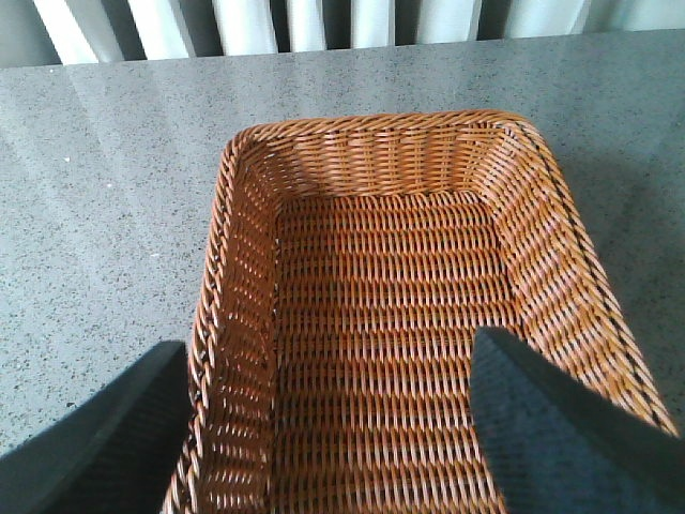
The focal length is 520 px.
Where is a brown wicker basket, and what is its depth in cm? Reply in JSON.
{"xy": [241, 215], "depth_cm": 38.0}
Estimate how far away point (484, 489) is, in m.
0.298
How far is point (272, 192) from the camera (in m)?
0.434
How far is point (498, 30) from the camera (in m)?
0.621
